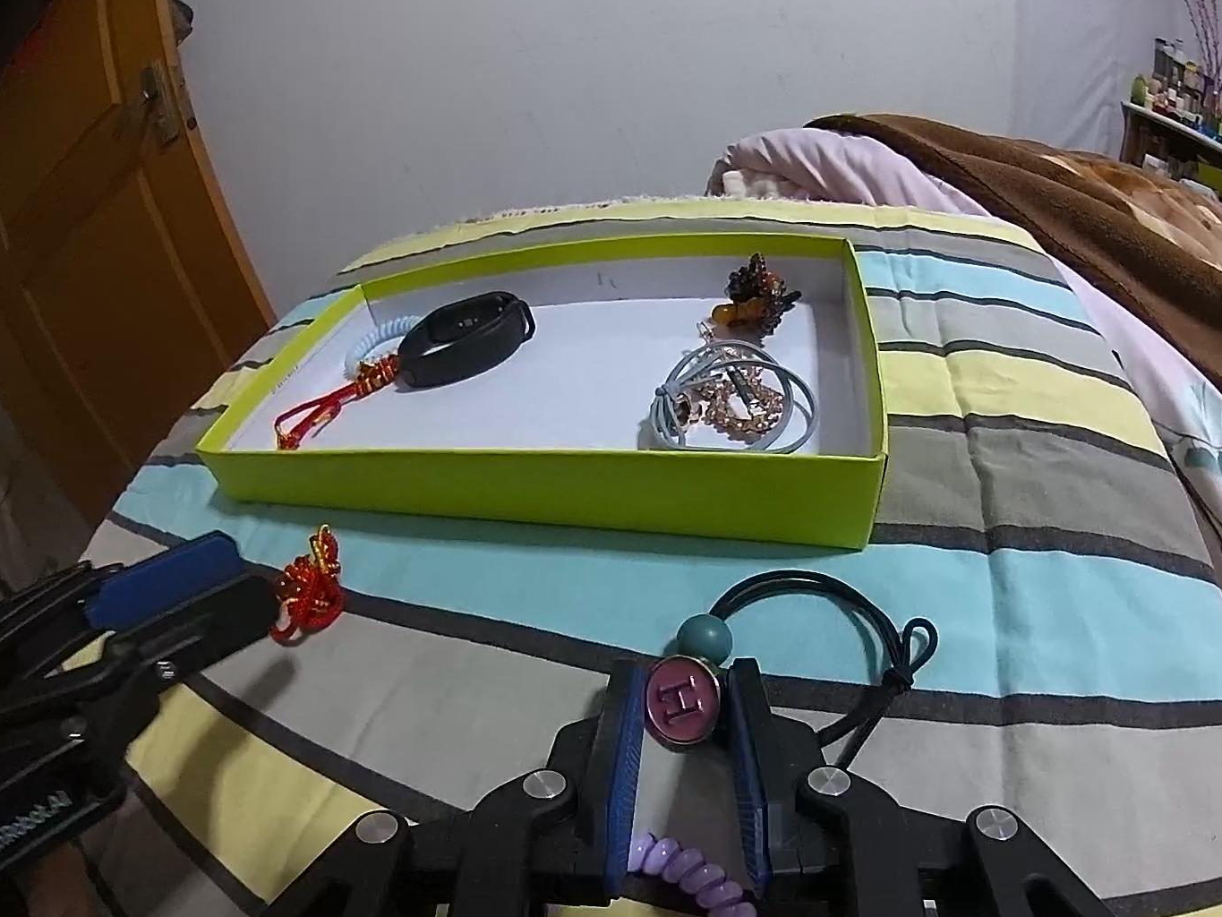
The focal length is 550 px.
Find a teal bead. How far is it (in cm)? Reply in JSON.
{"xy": [705, 635], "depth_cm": 12.8}
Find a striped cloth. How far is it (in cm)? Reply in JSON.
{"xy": [1078, 696], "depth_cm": 10.8}
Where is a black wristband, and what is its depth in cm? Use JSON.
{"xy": [471, 336], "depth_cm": 21.5}
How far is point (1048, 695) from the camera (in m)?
0.111
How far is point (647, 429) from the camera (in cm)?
18.6
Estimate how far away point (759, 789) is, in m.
0.080
